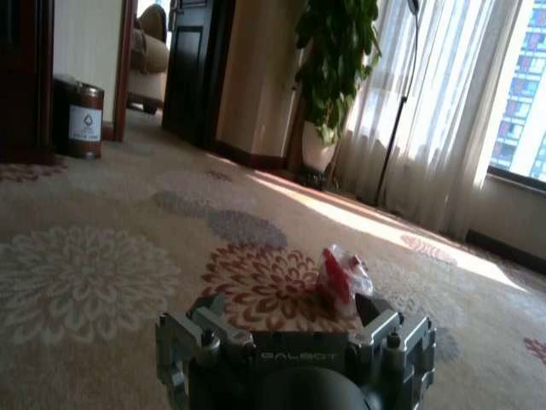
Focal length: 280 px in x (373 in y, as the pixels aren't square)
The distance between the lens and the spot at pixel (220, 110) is 2.581 m.
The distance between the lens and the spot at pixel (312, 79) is 2.252 m.
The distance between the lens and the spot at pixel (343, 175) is 2.970 m.
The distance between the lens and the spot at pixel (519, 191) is 2.248 m.
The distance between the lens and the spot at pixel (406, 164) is 2.619 m.
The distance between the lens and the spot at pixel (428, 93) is 2.516 m.
